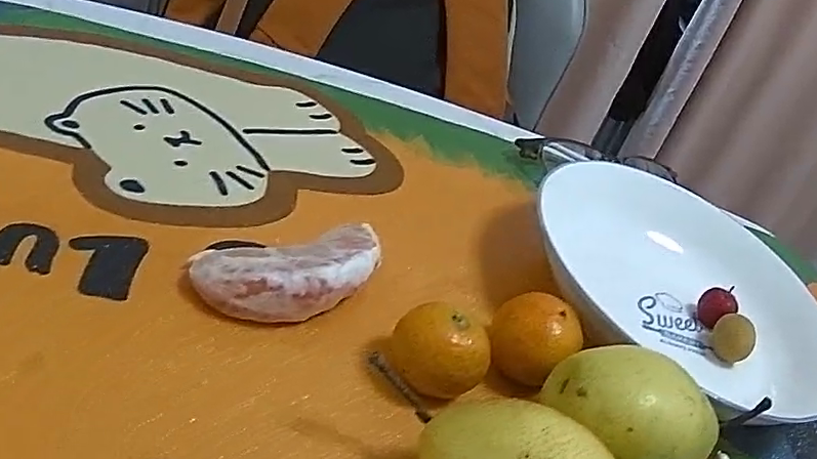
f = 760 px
Which way should I push the small red fruit at (715, 303) to get it closer to the peeled pomelo segment: left or right, from the camera's view? Answer: Left
If a vertical line swept across the image from left to right, which would it hit last: the peeled pomelo segment or the small red fruit at (715, 303)? Answer: The small red fruit
